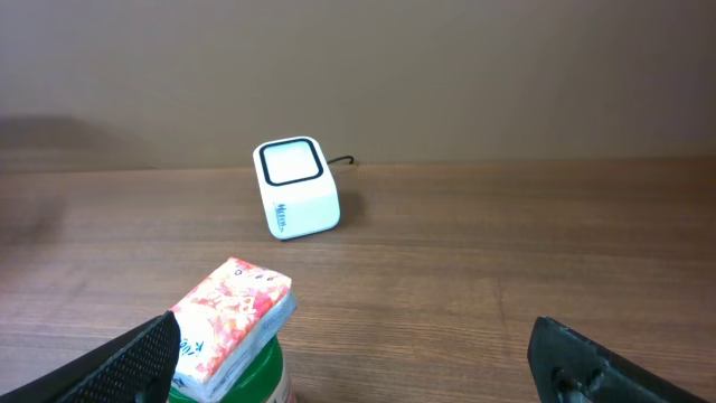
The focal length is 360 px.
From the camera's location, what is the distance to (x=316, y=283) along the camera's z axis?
0.369 meters

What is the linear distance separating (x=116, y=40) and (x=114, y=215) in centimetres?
28.4

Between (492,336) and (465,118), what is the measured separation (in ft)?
1.204

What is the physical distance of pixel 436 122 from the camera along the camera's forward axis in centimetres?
57.6

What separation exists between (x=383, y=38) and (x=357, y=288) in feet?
1.192

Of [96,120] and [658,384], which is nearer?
[658,384]

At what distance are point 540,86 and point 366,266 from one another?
0.378 meters

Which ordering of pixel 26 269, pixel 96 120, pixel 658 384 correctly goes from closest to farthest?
pixel 658 384 < pixel 26 269 < pixel 96 120

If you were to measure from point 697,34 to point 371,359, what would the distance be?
577mm

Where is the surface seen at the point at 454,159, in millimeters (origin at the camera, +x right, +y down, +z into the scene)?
(167, -68, 603)

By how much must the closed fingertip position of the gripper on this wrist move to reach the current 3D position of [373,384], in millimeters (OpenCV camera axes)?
(14, 101, 172)

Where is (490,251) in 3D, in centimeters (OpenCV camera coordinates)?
(14.6, 5.5, 39.0)

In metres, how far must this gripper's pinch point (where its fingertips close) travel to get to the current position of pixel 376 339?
0.223

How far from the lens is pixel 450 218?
0.452 m

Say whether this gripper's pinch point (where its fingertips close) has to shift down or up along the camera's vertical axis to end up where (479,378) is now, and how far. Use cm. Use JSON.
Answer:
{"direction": "down", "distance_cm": 9.5}

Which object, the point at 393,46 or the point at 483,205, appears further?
the point at 393,46

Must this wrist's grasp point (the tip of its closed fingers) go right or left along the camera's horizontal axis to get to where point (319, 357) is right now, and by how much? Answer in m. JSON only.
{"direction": "left", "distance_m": 0.028}

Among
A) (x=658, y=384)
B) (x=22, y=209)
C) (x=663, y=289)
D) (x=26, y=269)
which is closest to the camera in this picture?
(x=658, y=384)

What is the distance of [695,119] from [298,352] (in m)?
0.629

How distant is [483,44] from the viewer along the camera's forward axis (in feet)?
1.668

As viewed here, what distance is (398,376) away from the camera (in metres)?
0.270

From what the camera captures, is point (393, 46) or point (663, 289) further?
point (393, 46)

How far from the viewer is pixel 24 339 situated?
0.337 m

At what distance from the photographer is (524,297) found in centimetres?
32.9

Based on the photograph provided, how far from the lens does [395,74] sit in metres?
0.547

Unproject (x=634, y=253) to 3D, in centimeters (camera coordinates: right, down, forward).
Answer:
(28.6, 5.4, 36.6)

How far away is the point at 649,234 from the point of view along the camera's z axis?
39.1cm
